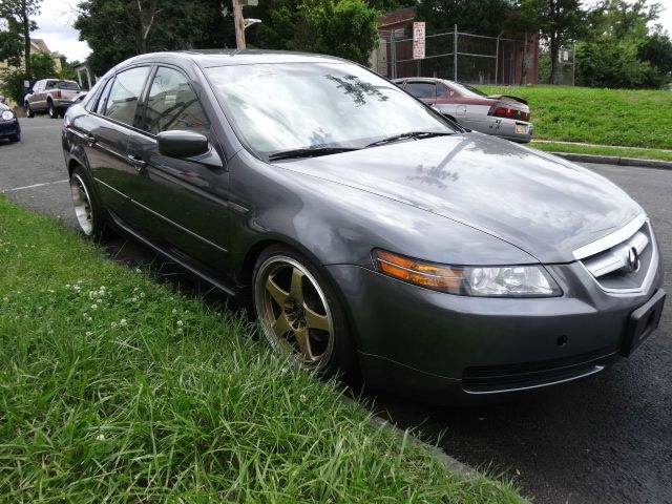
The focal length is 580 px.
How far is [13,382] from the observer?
2.25 m

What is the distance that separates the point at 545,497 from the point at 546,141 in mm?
10709

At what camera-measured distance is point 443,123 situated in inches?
147

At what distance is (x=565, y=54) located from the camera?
112ft

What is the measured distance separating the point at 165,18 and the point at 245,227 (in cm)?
3522

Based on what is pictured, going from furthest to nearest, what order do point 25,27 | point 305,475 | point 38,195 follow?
1. point 25,27
2. point 38,195
3. point 305,475

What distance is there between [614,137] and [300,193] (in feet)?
34.2

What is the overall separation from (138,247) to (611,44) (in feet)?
129

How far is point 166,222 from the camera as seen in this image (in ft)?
11.4

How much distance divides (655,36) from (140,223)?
54052mm

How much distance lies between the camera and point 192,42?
35875mm

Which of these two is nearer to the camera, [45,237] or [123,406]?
[123,406]

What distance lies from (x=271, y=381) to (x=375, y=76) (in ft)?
8.13

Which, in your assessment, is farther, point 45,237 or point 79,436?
point 45,237

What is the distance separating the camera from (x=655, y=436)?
2.33 metres

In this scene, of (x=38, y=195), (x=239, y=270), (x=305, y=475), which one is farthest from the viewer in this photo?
(x=38, y=195)

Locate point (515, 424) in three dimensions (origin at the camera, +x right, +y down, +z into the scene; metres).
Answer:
(0.76, 0.73, 2.45)

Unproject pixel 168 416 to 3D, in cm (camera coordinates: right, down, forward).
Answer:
(-59, 58, 204)

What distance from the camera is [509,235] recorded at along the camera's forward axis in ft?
7.23

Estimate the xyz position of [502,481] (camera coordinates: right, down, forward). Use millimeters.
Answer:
(602, 830, 2086)

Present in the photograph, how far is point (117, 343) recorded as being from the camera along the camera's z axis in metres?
2.54

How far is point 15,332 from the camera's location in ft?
8.71

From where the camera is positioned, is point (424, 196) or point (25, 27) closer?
point (424, 196)
